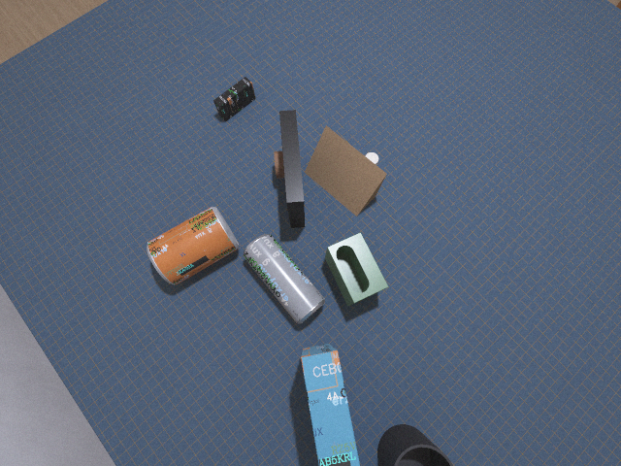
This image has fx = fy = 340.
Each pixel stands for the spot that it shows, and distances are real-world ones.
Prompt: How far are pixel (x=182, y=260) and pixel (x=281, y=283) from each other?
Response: 13.9 centimetres

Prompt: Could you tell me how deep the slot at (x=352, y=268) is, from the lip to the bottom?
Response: 4.8 centimetres

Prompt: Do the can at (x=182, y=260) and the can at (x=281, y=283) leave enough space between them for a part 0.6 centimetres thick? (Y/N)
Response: Y

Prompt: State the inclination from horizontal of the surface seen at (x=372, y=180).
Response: 59°

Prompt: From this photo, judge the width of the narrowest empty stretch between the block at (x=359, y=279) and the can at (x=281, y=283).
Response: 2.9 centimetres

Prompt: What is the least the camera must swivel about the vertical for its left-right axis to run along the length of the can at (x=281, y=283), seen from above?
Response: 50°

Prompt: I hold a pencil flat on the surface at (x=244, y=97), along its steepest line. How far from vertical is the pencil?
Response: 0°

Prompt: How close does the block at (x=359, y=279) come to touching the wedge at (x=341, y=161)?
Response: 4.8 centimetres

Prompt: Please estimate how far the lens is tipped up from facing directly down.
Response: 16°

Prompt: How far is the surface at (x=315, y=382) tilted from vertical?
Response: 90°

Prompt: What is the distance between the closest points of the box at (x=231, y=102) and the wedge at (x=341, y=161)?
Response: 16.3 centimetres

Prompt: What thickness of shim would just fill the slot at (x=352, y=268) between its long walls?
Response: 2.6 centimetres

